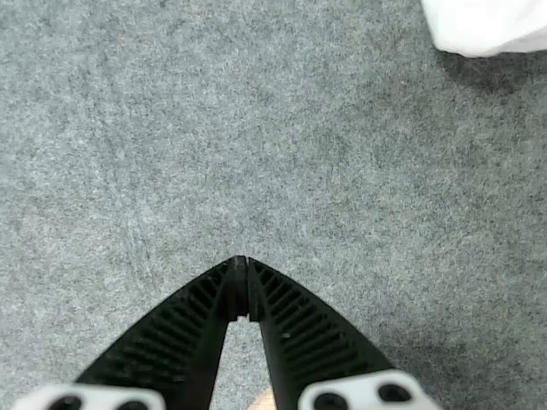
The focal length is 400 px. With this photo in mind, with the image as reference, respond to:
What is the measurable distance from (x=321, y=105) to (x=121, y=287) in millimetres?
155

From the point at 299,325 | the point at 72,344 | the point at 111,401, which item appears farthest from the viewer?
the point at 72,344

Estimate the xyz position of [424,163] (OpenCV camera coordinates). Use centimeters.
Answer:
(8.0, -2.2, 21.7)

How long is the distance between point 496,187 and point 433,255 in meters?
0.047

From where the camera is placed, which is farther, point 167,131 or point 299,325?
point 167,131

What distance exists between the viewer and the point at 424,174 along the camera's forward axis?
0.713 feet

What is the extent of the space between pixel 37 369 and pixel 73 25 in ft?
0.671

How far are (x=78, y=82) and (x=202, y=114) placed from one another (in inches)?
2.78

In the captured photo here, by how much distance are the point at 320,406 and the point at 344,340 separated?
21 millimetres

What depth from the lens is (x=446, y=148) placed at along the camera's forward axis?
21.5 centimetres

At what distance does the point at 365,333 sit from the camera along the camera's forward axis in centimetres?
23.2

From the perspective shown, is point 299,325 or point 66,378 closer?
point 299,325

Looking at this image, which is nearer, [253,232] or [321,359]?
[321,359]

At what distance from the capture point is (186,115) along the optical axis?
0.721 ft

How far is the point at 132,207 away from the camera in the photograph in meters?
0.229

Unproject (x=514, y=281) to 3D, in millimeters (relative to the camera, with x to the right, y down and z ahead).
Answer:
(129, 41, 222)

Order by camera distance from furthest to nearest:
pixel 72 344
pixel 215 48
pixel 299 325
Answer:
pixel 72 344
pixel 215 48
pixel 299 325

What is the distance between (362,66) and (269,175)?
0.244 ft

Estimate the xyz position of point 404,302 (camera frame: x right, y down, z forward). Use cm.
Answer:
(7.3, 5.4, 22.8)

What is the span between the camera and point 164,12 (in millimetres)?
212

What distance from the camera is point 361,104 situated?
0.214 metres

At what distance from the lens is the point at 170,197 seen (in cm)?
22.7

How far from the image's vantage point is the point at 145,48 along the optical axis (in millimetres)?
215
